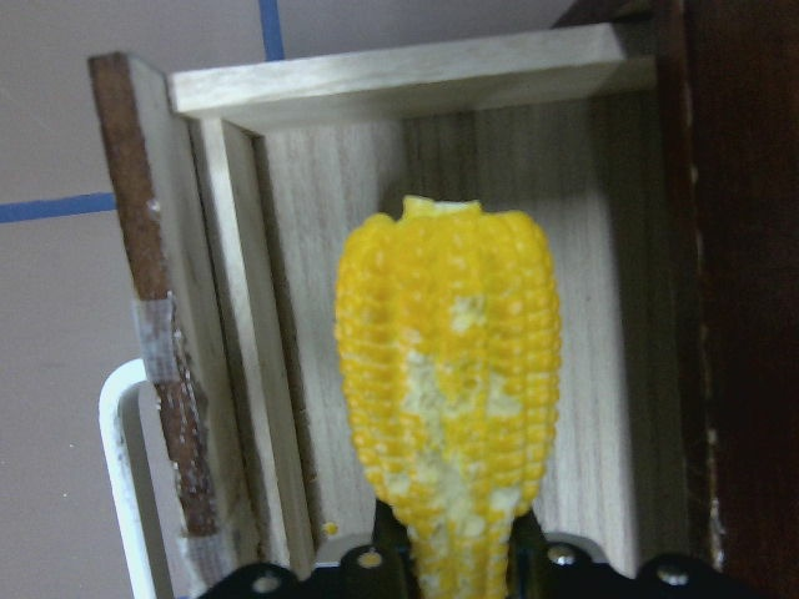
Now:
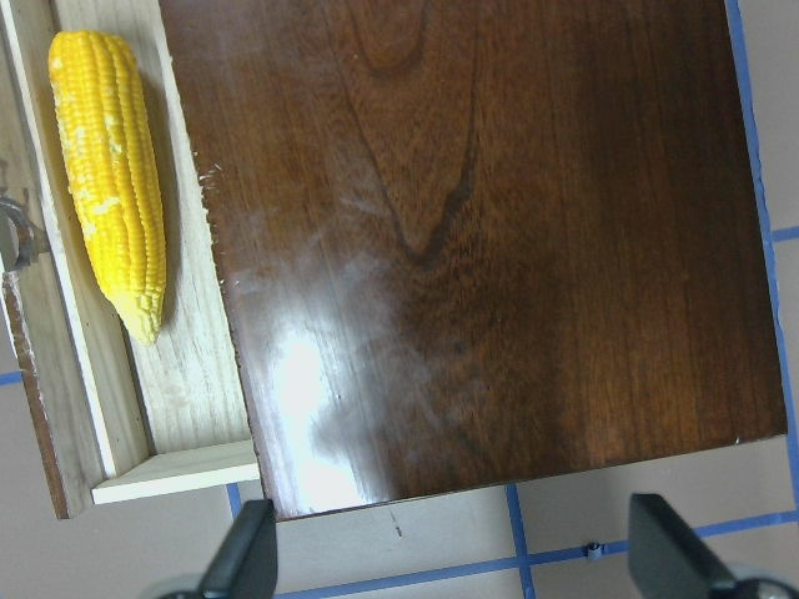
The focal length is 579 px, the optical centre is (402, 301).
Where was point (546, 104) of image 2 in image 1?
out of view
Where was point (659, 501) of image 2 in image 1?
on the gripper
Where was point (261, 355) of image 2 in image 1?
out of view
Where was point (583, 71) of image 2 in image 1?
out of view
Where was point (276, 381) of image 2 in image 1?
out of view
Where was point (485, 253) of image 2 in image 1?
out of view
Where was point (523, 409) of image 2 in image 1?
out of view
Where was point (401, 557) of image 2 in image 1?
out of view
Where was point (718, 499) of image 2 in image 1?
out of view
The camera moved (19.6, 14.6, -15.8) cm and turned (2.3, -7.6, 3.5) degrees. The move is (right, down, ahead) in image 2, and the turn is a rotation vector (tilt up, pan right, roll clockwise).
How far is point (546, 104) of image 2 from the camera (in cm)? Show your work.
Match in image 1: out of view, so can't triangulate
Estimated depth ≈ 27.5 cm
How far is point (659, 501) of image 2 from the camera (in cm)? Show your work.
Match in image 1: it moves with the camera, so can't triangulate
Estimated depth ≈ 13.8 cm
